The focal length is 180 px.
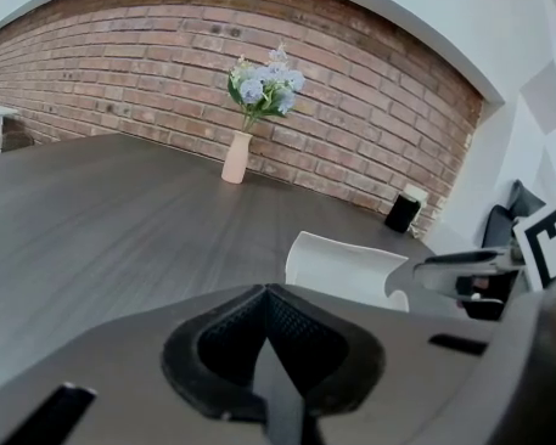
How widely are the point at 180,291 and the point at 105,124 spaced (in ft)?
2.724

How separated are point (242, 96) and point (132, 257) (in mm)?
303

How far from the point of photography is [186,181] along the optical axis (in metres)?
0.369

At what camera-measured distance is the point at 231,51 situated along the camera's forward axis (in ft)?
1.381

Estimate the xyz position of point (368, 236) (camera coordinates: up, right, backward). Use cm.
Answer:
(-4.0, 22.8, -45.2)

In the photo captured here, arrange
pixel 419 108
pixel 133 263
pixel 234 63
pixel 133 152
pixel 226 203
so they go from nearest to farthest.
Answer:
pixel 133 263
pixel 226 203
pixel 133 152
pixel 234 63
pixel 419 108

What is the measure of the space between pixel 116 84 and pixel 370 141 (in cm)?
99.8

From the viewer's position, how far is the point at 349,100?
1.662 feet

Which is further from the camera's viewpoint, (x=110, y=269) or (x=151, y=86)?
(x=151, y=86)

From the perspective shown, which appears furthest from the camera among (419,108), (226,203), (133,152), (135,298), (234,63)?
(419,108)

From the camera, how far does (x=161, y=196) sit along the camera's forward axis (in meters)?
0.286

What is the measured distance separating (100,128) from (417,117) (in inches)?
50.21

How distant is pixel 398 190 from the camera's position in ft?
2.164

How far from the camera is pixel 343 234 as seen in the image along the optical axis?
1.358ft

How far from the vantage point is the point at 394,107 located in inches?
20.24

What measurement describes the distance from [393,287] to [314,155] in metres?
0.462

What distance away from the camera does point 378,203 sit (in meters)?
0.683

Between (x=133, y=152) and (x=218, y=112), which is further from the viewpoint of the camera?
(x=218, y=112)

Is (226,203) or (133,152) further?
(133,152)

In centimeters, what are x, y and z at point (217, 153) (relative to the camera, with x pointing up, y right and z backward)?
(23.4, -21.0, -58.0)

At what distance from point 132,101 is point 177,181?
49.7cm

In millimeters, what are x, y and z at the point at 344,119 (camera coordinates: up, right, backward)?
(335, 230, -537)

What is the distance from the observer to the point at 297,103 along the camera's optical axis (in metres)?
0.512
